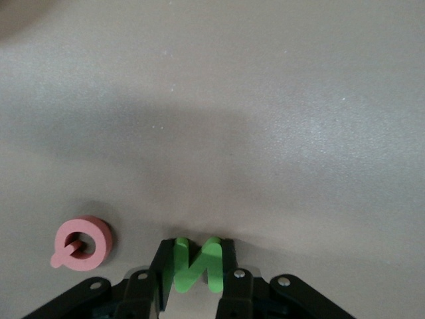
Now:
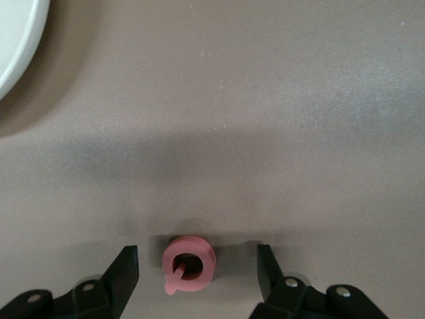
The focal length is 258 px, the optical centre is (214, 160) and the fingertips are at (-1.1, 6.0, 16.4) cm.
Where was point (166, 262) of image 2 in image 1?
[60, 235]
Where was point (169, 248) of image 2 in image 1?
[67, 223]
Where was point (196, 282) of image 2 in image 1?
[84, 262]
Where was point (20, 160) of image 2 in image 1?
out of view
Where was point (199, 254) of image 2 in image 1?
[95, 236]
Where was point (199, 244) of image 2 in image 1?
[98, 227]
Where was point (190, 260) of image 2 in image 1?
[86, 240]
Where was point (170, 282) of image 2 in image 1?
[58, 256]
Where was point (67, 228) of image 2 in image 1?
out of view
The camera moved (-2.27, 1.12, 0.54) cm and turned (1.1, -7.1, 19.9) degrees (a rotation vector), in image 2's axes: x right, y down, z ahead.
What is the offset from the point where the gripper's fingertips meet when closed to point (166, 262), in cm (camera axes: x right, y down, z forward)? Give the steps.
Match in image 1: (60, 235)
Lens distortion: small
Without the rotation = (60, 235) rotated by (-1.1, 7.1, -19.9) degrees = (132, 276)
Shift in x = 132 - 166 = -34 px
Pixels from centre = 132 - 214 = -82 px
Depth = (focal length × move right - pixels from centre × move ahead) / shift = (258 × (-2.27) - (-82) × 0.54) / (-34) = (-585.66 - (-44.28)) / (-34) = -541.38 / (-34) = 15.9 cm
Right of the camera = (x - centre x) × depth / focal length = (166 - 214) × 15.9 / 258 = -3.0 cm
Down from the camera = (y - centre y) × depth / focal length = (262 - 160) × 15.9 / 258 = 6.3 cm
From the fingertips = (right, down, depth) - fingertips = (-3.0, 6.3, 15.9) - (-1.1, 6.0, 16.4) = (-1.9, 0.3, -0.5) cm
Would closing now pinch that exact spot? yes
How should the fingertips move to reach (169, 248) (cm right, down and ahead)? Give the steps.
Match in image 1: (67, 223)
Lens distortion: small
Without the rotation = (67, 223) rotated by (-1.1, 7.1, -19.9) degrees = (134, 264)
Shift in x = 134 - 169 = -35 px
Pixels from centre = 134 - 214 = -80 px
Depth = (focal length × move right - pixels from centre × move ahead) / shift = (258 × (-2.27) - (-80) × 0.54) / (-35) = (-585.66 - (-43.2)) / (-35) = -542.46 / (-35) = 15.5 cm
Right of the camera = (x - centre x) × depth / focal length = (169 - 214) × 15.5 / 258 = -2.7 cm
Down from the camera = (y - centre y) × depth / focal length = (248 - 160) × 15.5 / 258 = 5.3 cm
From the fingertips = (right, down, depth) - fingertips = (-2.7, 5.3, 15.5) - (-1.1, 6.0, 16.4) = (-1.6, -0.7, -0.9) cm
Would closing now pinch that exact spot? yes
